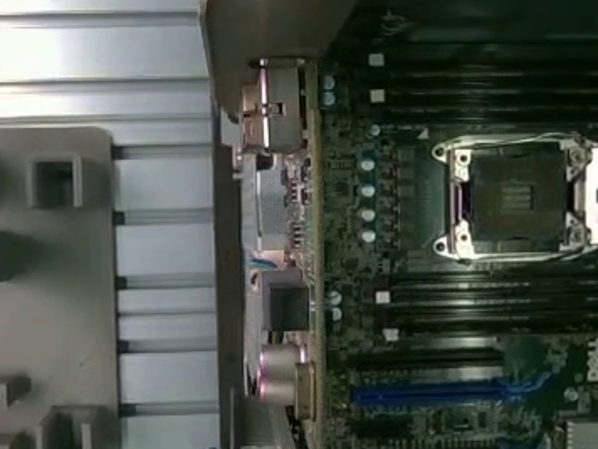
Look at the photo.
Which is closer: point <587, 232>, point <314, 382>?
Point <314, 382> is in front.
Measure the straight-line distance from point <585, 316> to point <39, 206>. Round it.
Estimated: 33 cm.
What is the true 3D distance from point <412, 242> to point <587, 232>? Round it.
roughly 11 cm
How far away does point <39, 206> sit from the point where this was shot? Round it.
Close to 36 cm.
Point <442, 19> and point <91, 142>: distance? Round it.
21 cm
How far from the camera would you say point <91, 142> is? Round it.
The camera is 40 cm from point <91, 142>.
